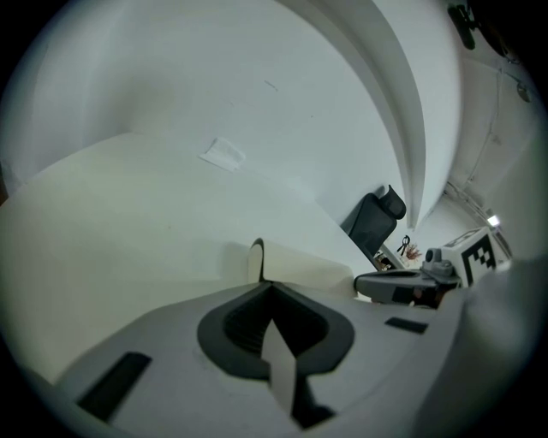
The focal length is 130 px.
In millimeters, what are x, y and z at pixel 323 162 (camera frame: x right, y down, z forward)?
(213, -242, 514)

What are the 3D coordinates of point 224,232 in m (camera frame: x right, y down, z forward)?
(-0.065, 0.018, 0.165)

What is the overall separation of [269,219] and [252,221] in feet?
0.15

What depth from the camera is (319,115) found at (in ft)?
1.23

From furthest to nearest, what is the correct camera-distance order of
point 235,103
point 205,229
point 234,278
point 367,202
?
point 367,202 → point 235,103 → point 205,229 → point 234,278

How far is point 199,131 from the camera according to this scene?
305 millimetres

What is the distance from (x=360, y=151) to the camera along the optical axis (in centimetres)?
52.7

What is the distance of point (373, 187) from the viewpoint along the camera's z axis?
2.450ft

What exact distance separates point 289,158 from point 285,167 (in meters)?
0.04

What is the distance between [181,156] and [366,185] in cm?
92.5

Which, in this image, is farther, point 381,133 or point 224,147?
point 381,133

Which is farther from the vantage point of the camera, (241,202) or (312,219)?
(312,219)

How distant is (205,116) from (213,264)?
15.66 inches

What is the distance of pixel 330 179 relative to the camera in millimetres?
586

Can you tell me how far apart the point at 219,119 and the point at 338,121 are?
0.43m

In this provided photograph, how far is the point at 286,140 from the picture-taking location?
40.9cm

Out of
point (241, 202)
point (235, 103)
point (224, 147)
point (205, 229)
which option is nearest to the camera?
point (205, 229)

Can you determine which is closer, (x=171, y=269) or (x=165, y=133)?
(x=171, y=269)

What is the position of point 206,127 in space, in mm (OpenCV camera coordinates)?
(-196, -268, 305)

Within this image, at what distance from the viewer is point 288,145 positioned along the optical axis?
0.42m

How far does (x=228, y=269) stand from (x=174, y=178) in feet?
0.62

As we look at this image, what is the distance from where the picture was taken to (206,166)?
291mm

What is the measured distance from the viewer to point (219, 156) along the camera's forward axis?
0.37 m
